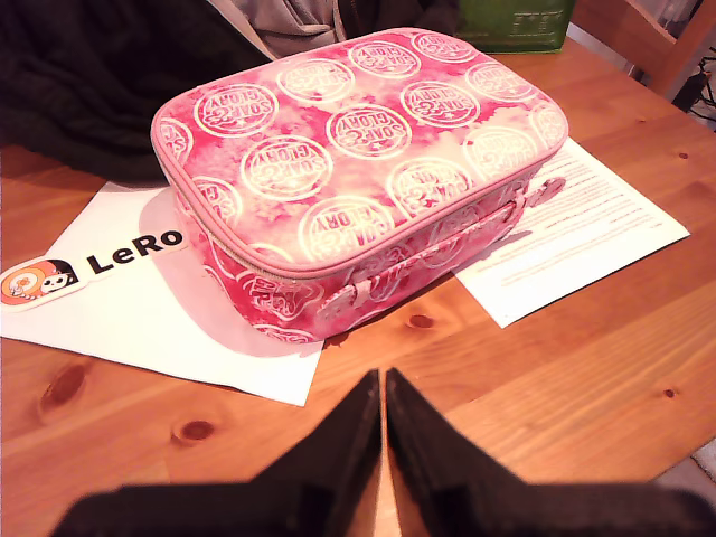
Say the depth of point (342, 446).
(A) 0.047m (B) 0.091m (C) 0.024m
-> (B) 0.091m
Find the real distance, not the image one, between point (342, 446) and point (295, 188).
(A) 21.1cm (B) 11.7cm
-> (A) 21.1cm
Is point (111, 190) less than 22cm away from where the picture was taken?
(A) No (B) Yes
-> (A) No
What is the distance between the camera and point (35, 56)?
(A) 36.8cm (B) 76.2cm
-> (A) 36.8cm
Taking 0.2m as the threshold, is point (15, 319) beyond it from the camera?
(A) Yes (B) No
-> (A) Yes
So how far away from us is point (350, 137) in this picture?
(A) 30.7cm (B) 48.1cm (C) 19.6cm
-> (A) 30.7cm
